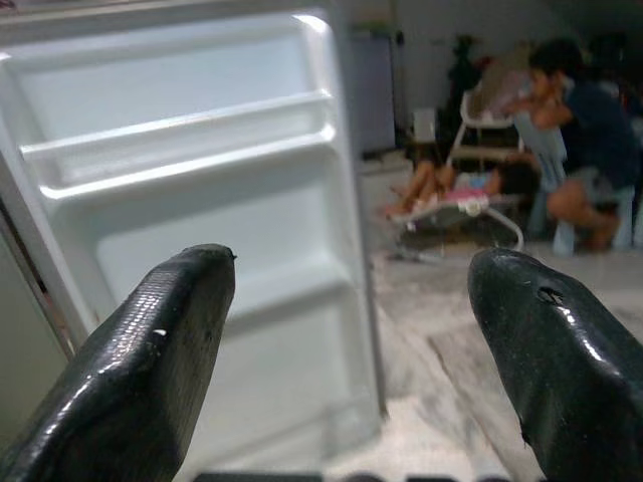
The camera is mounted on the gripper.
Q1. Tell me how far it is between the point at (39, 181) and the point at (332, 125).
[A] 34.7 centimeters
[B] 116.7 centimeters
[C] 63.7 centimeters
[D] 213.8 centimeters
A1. [A]

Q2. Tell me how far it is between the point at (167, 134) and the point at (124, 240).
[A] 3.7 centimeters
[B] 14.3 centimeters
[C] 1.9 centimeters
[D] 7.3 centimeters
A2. [B]

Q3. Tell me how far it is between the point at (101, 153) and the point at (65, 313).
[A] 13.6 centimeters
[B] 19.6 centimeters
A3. [B]

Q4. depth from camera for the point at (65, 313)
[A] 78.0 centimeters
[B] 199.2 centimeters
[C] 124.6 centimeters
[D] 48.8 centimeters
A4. [D]

